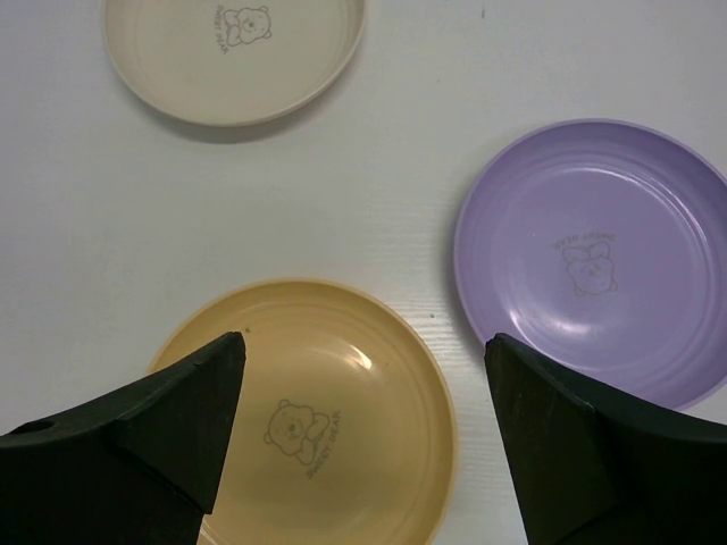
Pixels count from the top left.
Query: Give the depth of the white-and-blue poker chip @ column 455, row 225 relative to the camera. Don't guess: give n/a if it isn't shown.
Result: n/a
Query: Find the orange-yellow plate and give the pixel. Don't guess: give n/a if it isn't shown.
Result: column 329, row 420
